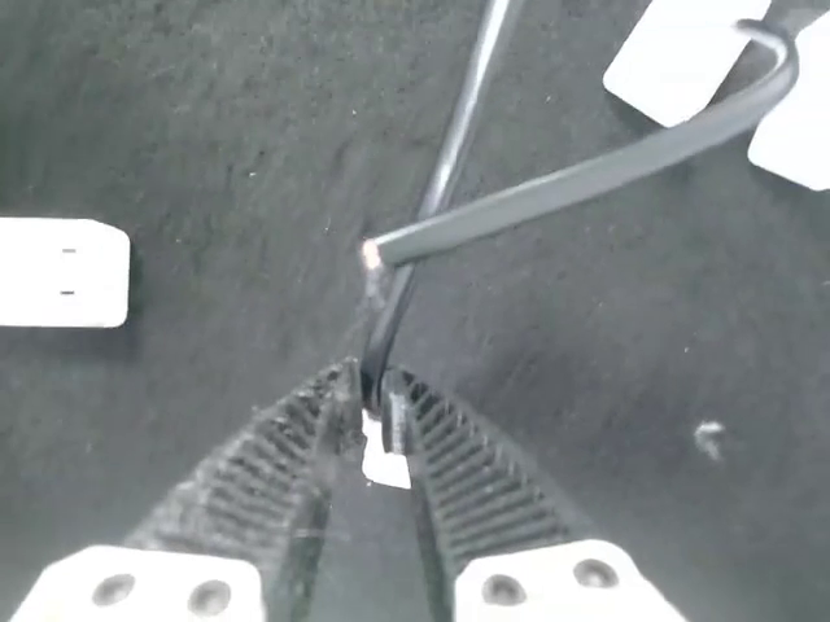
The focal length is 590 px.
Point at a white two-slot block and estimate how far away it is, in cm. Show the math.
Location: (59, 271)
Edges: (65, 219), (65, 327)
Span in pixels = 327 - 219 = 108 px
Real span ~ 3.3 cm
Distance = focal length * real span / span in pixels = 590 * 3.3 / 108 = 18.0 cm
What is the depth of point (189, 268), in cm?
18.2
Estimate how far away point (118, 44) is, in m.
0.184
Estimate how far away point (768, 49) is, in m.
0.189
